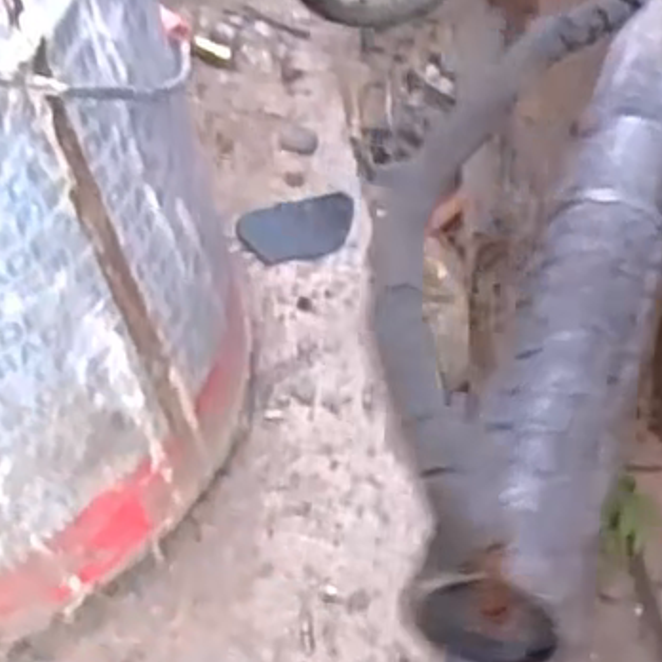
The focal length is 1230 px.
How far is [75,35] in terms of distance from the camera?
363mm

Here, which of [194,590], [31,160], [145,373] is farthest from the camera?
[194,590]

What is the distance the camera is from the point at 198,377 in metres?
0.50

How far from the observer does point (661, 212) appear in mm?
334

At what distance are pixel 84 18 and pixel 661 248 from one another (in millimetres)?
174

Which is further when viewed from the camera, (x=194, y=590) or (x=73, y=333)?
(x=194, y=590)

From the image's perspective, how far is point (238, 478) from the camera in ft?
1.85

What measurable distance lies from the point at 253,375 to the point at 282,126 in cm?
16.6

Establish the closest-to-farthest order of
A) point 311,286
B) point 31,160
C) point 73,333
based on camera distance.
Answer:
point 31,160, point 73,333, point 311,286

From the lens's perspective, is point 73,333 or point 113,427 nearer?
point 73,333

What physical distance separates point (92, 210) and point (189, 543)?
7.83 inches

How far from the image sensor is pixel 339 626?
514mm

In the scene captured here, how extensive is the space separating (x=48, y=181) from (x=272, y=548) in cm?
22.5

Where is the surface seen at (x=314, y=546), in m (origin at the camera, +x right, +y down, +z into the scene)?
(-0.007, 0.094, 0.536)

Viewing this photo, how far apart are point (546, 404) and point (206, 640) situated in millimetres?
294

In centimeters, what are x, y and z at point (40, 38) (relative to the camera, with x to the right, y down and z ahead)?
(-7.5, -7.6, 34.8)

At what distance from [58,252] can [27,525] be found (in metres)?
0.12

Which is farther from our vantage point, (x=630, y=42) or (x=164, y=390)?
(x=164, y=390)

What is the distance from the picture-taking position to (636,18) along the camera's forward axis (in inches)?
16.00

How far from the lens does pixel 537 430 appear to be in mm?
266

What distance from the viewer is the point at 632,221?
1.062ft

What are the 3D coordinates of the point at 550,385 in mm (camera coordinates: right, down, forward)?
(50, 12, 277)

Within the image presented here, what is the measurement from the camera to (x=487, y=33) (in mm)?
595
